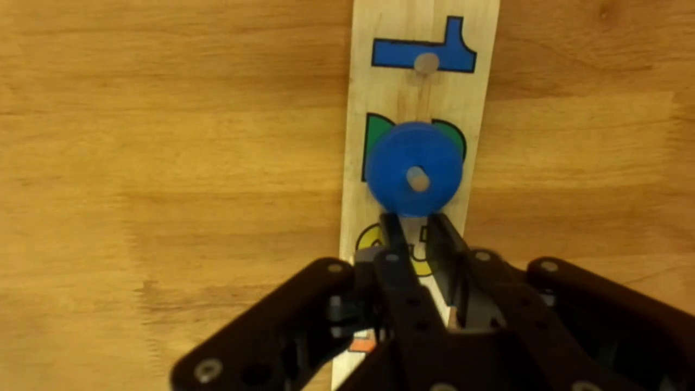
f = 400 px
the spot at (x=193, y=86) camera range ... 16.7 cm
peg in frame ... yep
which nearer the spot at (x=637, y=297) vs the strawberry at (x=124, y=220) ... strawberry not found
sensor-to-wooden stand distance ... 16.8 cm
